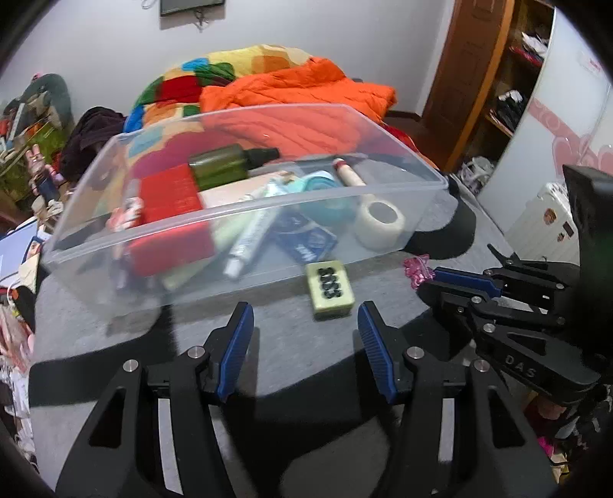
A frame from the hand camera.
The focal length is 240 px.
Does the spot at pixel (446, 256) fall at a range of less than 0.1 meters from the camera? no
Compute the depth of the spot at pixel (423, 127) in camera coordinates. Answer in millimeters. 2019 millimeters
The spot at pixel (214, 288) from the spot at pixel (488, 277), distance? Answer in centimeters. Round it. 19 centimeters
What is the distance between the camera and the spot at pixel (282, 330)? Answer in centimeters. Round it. 14 centimeters
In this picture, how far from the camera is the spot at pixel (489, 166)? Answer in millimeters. 1179 millimeters
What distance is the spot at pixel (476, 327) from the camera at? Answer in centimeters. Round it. 10 centimeters
